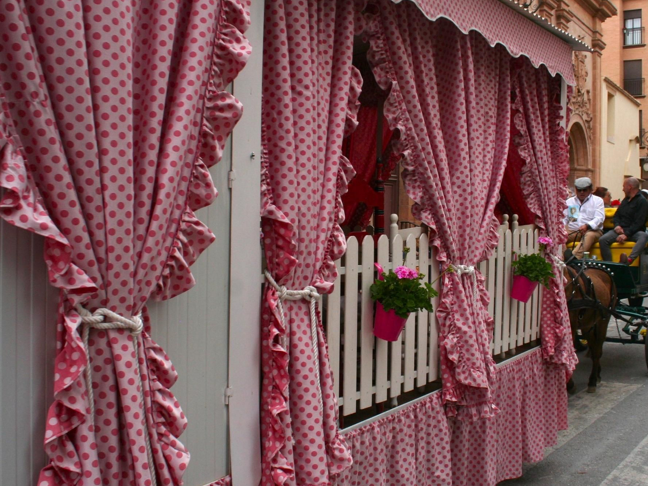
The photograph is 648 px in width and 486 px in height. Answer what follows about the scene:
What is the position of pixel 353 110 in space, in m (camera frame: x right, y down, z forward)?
(0.14, -0.64, 3.32)

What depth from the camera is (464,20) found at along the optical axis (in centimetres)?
376

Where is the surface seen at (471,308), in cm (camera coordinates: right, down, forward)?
(88, 39, 406)

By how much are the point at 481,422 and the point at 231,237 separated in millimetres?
2355

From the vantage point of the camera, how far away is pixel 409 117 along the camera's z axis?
3.68m

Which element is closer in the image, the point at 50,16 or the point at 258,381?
the point at 50,16

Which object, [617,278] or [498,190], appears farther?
[617,278]

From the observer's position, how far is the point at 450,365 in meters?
4.03

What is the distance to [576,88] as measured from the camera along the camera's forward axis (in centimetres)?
1905

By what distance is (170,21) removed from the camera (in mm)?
2226

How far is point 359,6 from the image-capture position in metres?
3.38

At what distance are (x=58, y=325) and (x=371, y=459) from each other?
6.38 ft

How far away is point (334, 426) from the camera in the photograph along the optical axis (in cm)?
296

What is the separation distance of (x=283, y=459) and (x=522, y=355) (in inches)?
110

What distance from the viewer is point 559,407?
5500 mm

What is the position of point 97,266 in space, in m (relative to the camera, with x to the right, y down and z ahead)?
(-0.64, 0.07, 2.02)

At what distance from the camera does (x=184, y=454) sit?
2225mm

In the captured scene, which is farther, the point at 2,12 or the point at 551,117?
the point at 551,117

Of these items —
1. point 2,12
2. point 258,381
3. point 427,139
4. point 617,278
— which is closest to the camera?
point 2,12

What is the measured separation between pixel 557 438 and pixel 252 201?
4.41m

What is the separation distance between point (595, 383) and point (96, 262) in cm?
686

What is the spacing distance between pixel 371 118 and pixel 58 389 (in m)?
4.33

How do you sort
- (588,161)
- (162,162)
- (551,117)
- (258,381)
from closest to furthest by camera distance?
(162,162) → (258,381) → (551,117) → (588,161)
